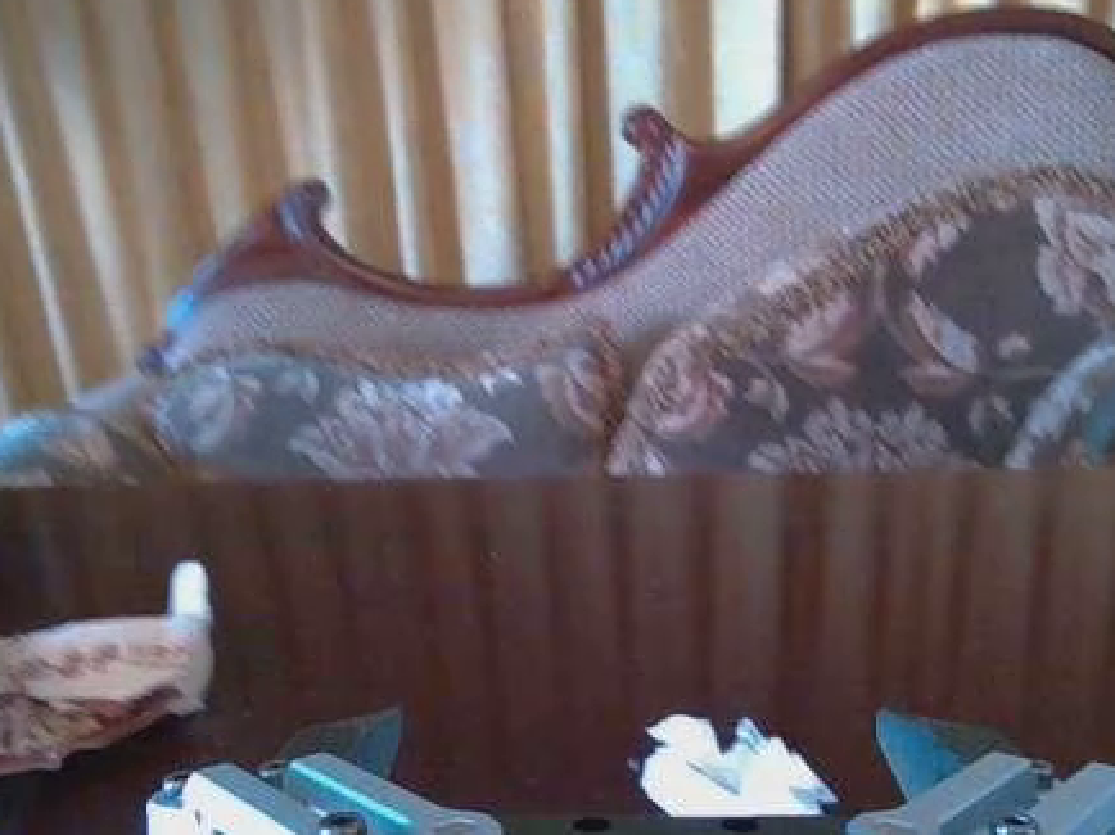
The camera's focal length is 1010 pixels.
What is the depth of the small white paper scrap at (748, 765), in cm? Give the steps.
True size ≈ 4.7 cm
Endpoints: (643, 765), (807, 765)
Size in the image = 807 - 643 = 164 px
Depth = focal length * true size / size in the image = 1010 * 4.7 / 164 = 28.9 cm
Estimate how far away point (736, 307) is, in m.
1.414
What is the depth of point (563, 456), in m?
1.443
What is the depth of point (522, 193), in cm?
211.4
